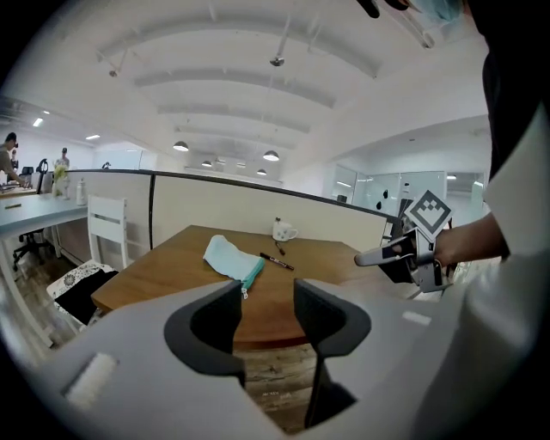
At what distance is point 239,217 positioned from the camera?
71.0 cm

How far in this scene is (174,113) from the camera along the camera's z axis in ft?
9.60

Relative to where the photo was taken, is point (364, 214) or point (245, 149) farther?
point (245, 149)

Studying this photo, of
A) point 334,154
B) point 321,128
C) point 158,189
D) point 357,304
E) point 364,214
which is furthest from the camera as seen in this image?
point 321,128

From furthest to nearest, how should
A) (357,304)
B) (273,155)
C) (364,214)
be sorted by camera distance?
(273,155) > (364,214) > (357,304)

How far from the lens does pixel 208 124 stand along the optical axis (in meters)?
3.75

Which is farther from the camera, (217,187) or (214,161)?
(214,161)

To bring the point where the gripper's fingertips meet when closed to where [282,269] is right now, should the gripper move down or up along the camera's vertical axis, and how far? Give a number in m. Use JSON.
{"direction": "down", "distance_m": 0.115}

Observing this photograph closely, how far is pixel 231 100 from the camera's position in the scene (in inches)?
112.25

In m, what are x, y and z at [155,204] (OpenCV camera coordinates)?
(-0.685, -0.076, 0.599)

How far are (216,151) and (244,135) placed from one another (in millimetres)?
1553

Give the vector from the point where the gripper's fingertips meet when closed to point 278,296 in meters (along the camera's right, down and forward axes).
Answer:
(0.004, 0.132, 0.167)

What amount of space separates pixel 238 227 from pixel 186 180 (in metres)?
0.39

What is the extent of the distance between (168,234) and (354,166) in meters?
4.84

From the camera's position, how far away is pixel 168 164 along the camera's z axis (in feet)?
13.48

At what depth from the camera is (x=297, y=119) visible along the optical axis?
11.482 feet

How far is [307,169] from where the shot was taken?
4404mm

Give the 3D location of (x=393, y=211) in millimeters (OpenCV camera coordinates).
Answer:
(3656, -190, 3110)

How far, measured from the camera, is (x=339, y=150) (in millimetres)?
2758

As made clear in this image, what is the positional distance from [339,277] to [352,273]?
0.08 meters

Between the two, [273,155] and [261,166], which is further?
[261,166]

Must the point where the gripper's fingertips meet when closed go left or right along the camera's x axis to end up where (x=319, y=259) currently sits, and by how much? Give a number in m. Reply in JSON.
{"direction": "right", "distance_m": 0.192}

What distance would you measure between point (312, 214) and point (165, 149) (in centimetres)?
581.2

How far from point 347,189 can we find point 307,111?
279.6 centimetres

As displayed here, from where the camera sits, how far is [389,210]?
3224 millimetres

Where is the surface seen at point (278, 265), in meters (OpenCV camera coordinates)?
(0.017, 0.162, 0.431)

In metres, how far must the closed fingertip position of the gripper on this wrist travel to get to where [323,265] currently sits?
0.43
